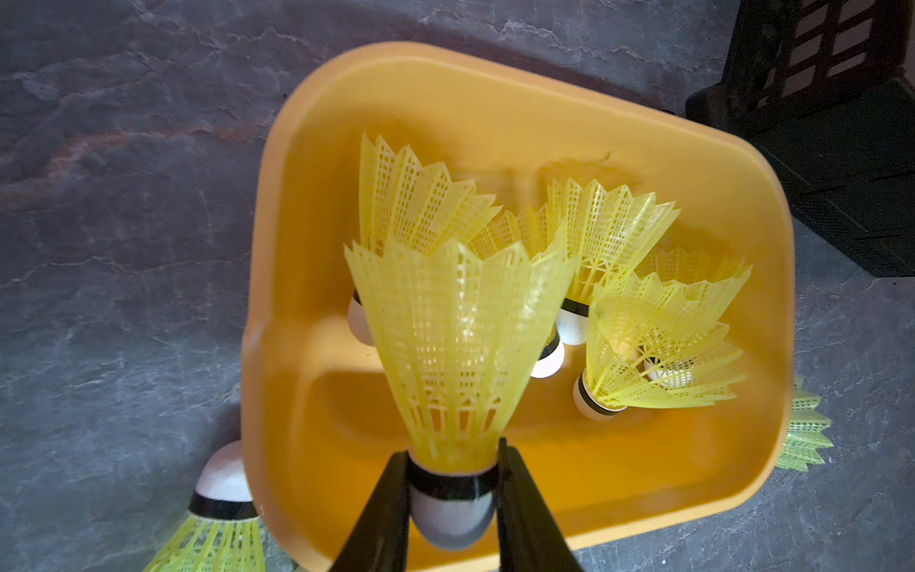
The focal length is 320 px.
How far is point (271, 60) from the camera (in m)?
0.15
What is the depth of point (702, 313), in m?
0.17
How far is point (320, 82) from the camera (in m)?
0.10
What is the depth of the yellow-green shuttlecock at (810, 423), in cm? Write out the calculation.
True span: about 4.6 cm
Opposite edges: (800, 470), (817, 395)
Span in the image = sqrt((817 - 800)^2 + (470 - 395)^2) = 77 px
Distance = focal length * true span / span in the image = 320 * 4.6 / 77 = 19.1 cm
